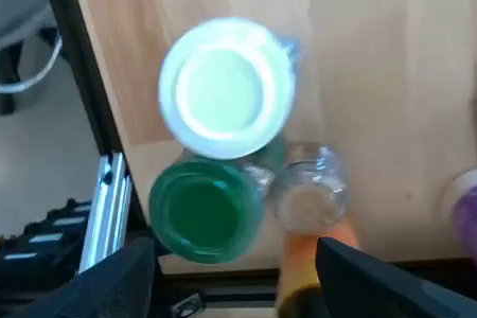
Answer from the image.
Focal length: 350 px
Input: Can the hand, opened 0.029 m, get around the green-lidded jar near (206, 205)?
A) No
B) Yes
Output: A
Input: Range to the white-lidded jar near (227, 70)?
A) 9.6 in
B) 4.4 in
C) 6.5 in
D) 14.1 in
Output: B
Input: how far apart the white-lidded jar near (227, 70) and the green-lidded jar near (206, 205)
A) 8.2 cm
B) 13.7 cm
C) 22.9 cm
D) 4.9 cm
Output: D
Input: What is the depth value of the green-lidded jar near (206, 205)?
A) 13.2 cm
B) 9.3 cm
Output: A
